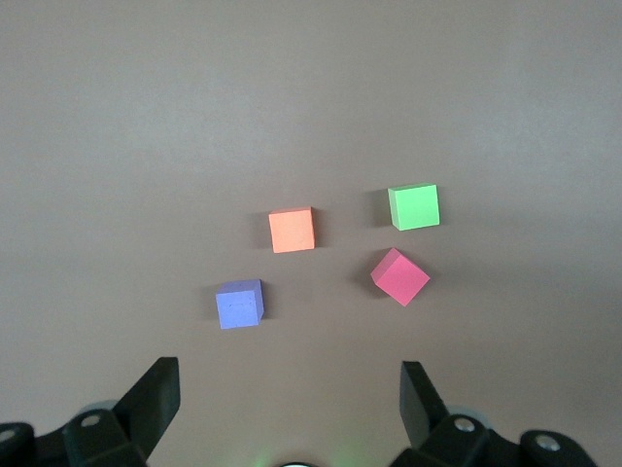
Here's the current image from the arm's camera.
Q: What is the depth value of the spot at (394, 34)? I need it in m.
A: 0.570 m.
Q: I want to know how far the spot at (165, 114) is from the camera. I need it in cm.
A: 59.7 cm.
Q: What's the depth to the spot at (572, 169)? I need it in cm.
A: 60.1 cm.
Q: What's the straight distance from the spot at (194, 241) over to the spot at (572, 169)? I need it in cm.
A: 63.0 cm.
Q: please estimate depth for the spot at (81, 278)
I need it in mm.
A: 651 mm.
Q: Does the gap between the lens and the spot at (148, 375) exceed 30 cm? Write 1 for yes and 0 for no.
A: 0
